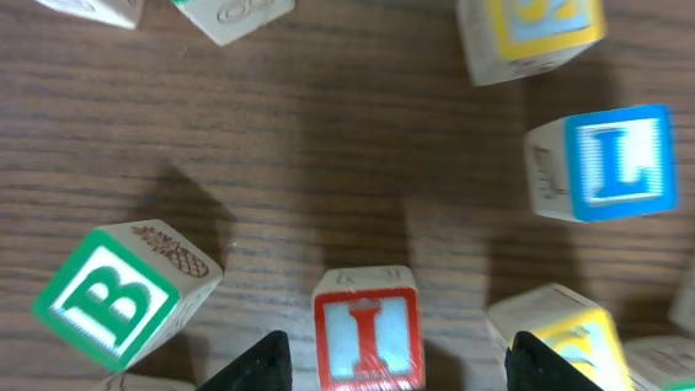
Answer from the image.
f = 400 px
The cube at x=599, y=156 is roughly 30 mm across.
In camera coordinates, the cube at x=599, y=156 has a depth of 110 mm.
